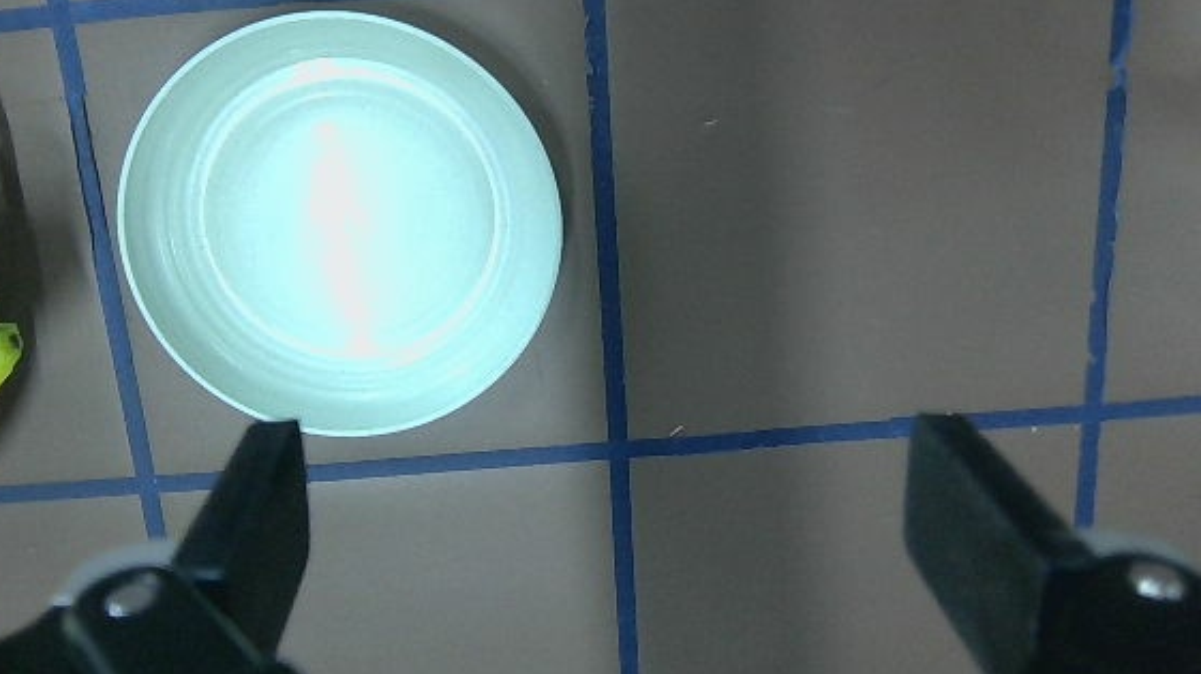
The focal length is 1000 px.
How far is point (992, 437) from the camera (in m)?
0.506
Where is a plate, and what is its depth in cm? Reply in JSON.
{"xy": [341, 225], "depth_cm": 46.5}
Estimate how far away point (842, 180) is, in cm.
47.0
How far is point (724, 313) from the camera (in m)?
0.486
